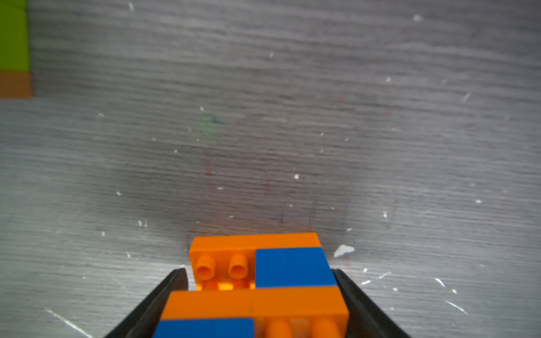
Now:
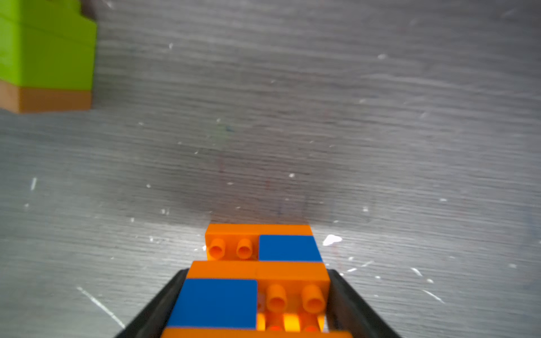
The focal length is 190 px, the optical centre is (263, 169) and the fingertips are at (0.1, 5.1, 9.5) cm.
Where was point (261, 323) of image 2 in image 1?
out of view
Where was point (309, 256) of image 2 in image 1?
[319, 277]
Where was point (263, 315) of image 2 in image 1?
out of view
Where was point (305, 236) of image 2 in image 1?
[312, 248]
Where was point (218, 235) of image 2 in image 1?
[206, 252]
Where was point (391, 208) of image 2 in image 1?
[416, 213]
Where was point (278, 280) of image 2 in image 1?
[281, 316]
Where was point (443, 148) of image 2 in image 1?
[485, 139]
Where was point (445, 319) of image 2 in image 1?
[467, 330]
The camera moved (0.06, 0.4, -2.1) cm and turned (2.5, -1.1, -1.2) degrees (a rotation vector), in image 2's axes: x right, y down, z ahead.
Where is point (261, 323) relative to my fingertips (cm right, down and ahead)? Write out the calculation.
Same point in image 1: out of view, so can't triangulate
Depth by eye ~ 8.2 cm
Right of the camera ~ -0.1 cm
Down from the camera ~ 6.2 cm
Offset = (right, down, depth) - fingertips = (-0.1, 6.2, 8.2) - (0.1, 5.1, 9.5) = (-0.2, 1.1, -1.3) cm
Between the fingers? yes
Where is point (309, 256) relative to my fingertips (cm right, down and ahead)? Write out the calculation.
Same point in image 1: (319, 277)
Lens distortion: small
With the camera's turn undone = (319, 277) rotated by (-2.5, 1.1, 1.2) degrees = (322, 290)
Disparity in y = 290 - 256 = 34 px
Pixels from centre = 290 - 169 = 121 px
Depth = (focal length * move down - pixels from centre * move ahead) / disparity = (190 * 0.4 - 121 * (-2.1)) / 34 = (76 - (-254.1)) / 34 = 330.1 / 34 = 9.7 cm
Right of the camera ~ 2.4 cm
Down from the camera ~ 4.1 cm
Offset = (right, down, depth) - fingertips = (2.4, 4.1, 9.7) - (0.1, 5.1, 9.5) = (2.3, -1.0, 0.2) cm
Between the fingers? maybe
